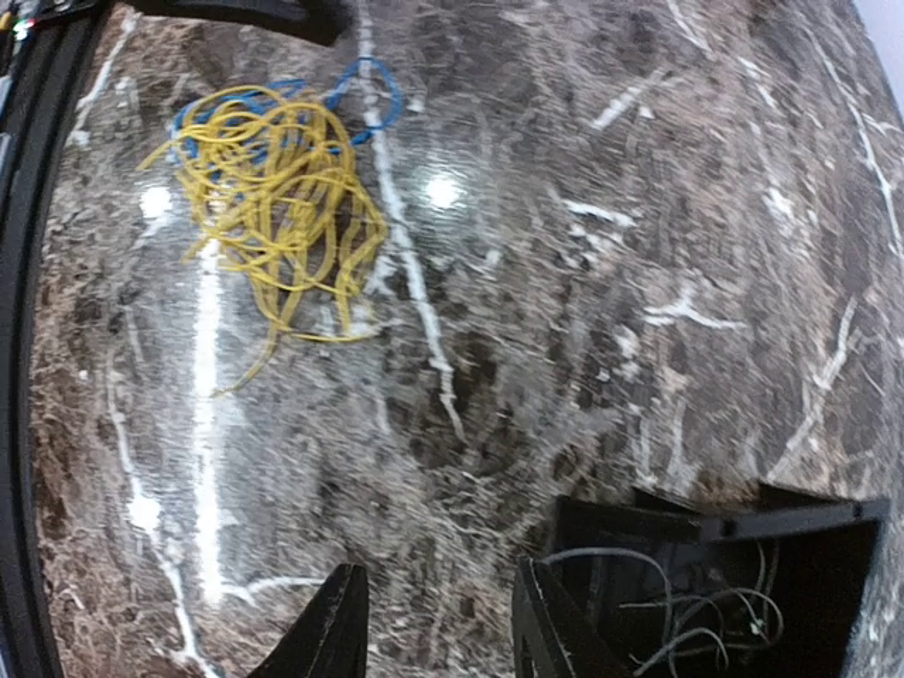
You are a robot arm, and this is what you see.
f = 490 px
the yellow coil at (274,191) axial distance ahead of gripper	17.1 cm
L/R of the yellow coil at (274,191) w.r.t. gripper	Left
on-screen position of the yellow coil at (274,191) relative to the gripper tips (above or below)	Above
